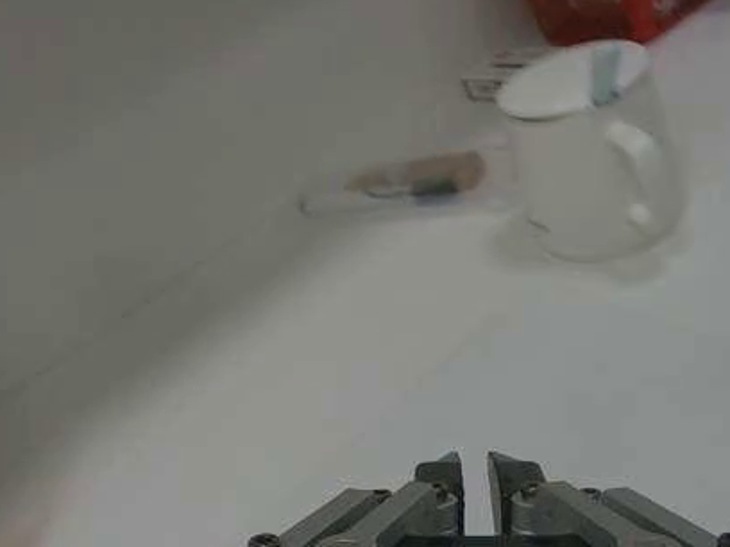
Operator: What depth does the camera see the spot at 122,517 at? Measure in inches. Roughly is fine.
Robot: The camera is 15 inches from the spot at 122,517.
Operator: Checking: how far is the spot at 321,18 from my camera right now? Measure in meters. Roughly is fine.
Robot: About 0.61 meters.
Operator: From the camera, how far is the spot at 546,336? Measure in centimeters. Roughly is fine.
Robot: Maybe 35 centimeters.
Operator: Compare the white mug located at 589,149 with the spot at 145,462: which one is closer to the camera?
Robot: The white mug located at 589,149 is in front.
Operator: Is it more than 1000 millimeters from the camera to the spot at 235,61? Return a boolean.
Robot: False
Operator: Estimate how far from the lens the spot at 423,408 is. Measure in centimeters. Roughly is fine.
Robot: 35 centimeters from the camera.
